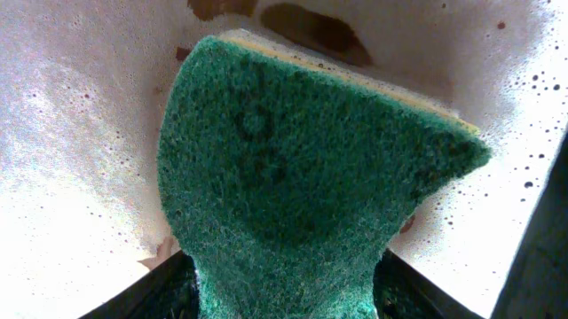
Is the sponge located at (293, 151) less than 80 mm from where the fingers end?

yes

